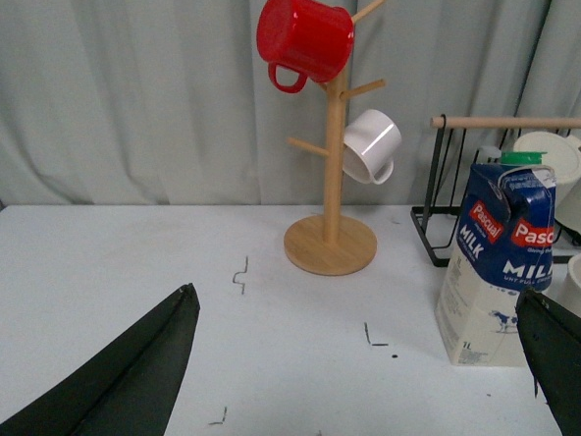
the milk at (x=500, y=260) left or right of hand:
right
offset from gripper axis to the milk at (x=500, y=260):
right by 13.6 cm, down by 11.9 cm
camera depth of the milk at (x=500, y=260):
30.4 cm
